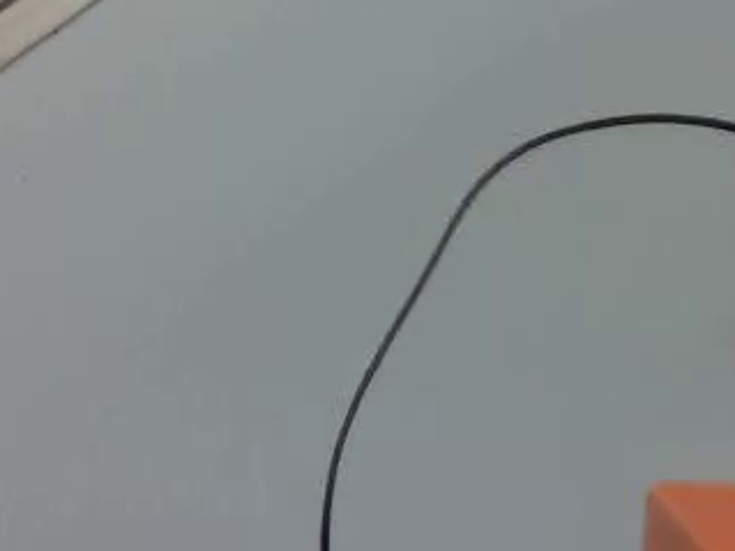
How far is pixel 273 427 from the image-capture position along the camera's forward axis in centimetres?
26.2

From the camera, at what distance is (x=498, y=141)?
262mm

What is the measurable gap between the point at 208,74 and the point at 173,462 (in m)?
0.074

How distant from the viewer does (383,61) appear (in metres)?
0.268

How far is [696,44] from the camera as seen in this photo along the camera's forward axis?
0.259 meters

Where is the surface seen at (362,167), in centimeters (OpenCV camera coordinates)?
(-0.1, -2.0, 26.6)

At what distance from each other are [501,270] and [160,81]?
0.076 m

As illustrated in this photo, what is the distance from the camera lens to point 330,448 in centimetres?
26.0

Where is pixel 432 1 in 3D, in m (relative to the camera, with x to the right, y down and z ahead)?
(0.012, -0.052, 0.268)

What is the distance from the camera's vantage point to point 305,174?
0.267 metres

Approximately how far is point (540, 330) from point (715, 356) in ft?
0.104

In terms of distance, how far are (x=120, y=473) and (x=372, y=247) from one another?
64 millimetres

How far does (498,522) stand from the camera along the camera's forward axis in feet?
0.829

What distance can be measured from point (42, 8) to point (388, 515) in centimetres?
12.0

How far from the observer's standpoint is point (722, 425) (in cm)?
24.8

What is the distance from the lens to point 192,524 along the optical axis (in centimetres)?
26.3

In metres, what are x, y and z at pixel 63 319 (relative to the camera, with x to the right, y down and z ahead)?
(-0.058, 0.008, 0.272)

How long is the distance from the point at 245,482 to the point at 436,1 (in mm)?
98
